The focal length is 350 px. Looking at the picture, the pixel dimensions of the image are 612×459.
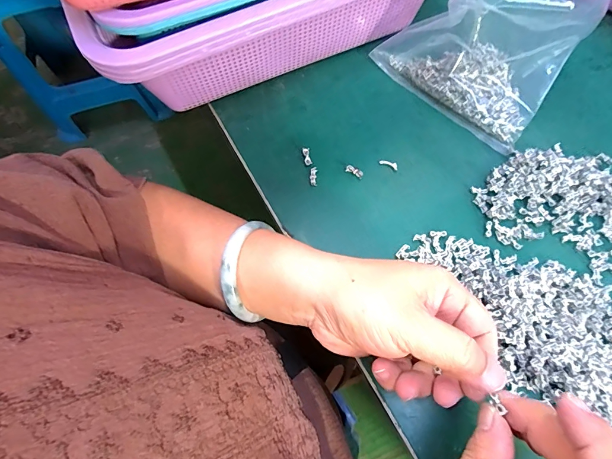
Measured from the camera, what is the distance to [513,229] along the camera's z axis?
263 millimetres

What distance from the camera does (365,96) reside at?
0.316 metres

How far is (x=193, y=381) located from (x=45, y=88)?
46.59 inches

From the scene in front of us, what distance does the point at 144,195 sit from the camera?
0.864 ft

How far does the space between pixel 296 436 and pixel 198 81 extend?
257 mm

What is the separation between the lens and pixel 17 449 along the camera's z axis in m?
0.116

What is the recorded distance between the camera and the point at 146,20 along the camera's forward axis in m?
0.222

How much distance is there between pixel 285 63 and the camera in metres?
0.312

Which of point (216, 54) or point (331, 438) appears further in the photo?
point (331, 438)

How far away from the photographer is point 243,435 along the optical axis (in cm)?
16.5

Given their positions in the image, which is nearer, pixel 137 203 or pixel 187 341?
pixel 187 341

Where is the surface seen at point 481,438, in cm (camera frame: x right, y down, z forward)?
(8.7, 10.4, 17.3)

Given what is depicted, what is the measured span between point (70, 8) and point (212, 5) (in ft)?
0.302

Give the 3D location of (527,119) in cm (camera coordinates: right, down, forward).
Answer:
(18.3, -9.1, 28.9)

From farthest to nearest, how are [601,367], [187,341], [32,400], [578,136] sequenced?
[578,136] > [601,367] > [187,341] > [32,400]

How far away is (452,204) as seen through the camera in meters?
0.278

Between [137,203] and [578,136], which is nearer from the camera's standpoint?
[137,203]

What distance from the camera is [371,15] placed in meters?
0.297

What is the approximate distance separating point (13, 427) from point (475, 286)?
25.0 cm

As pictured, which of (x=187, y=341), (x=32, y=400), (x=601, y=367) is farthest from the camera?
(x=601, y=367)

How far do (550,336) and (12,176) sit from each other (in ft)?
1.076

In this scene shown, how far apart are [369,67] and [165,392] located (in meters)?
0.304

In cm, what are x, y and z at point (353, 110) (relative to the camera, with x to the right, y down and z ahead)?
(4.2, -10.5, 31.3)
